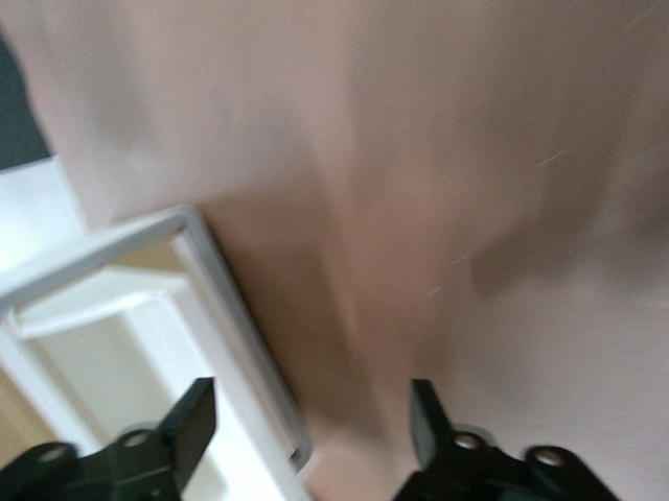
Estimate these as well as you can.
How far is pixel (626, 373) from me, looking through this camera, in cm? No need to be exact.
15 centimeters.
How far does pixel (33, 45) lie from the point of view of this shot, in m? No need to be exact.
0.47 meters.
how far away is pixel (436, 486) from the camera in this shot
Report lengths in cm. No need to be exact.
9 centimeters.
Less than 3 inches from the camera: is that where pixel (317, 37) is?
No.
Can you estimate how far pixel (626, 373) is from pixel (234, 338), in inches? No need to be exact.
12 inches.
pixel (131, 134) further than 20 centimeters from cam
Yes.
